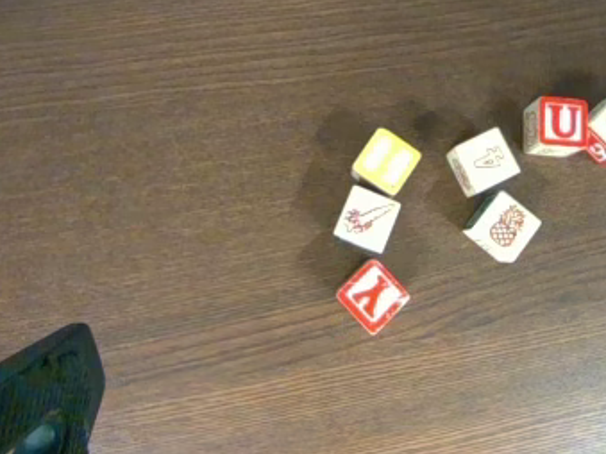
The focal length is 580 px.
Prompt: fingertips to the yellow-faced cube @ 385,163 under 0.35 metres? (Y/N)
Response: Y

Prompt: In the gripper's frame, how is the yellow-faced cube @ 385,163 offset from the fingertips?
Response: left: 0.003 metres, then down: 0.084 metres, then forward: 0.228 metres

